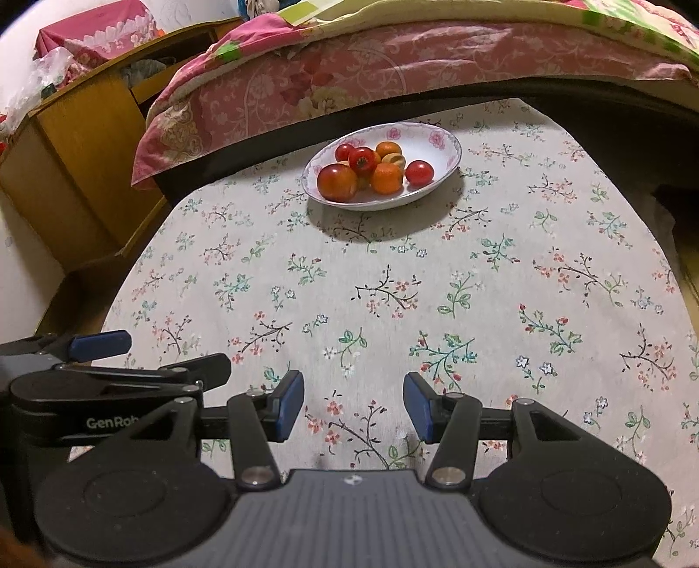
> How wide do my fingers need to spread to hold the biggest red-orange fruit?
Best guess: 42 mm.
